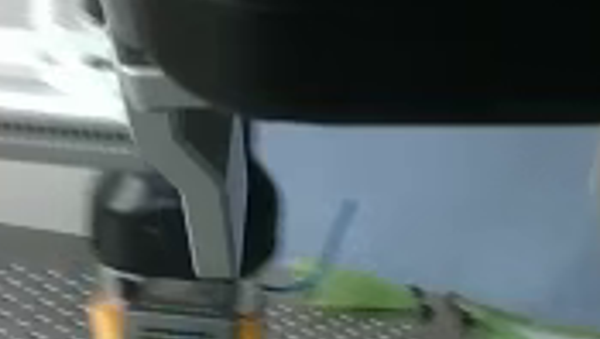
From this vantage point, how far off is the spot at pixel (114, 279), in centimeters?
About 39.6 centimeters
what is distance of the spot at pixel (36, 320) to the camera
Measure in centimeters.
About 56.7 centimeters
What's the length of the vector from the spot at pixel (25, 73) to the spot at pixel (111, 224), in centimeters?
About 10.5 centimeters
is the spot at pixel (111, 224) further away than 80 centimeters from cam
No
